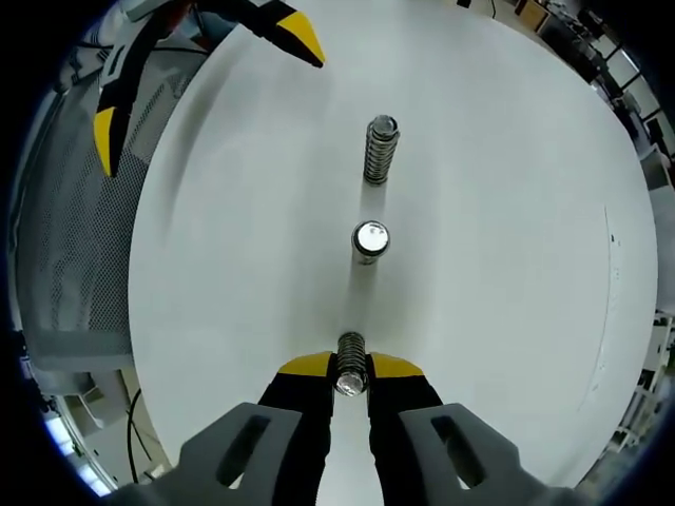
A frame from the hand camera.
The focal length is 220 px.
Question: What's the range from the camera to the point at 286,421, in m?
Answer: About 0.050 meters.

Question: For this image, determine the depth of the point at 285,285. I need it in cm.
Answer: I'd say 14.1 centimeters.

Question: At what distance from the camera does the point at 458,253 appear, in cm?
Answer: It's about 13.9 centimeters away.

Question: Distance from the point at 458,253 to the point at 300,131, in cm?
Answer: 14.7 centimeters

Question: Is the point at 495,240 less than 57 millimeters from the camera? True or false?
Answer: false

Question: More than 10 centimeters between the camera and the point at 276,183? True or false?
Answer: true

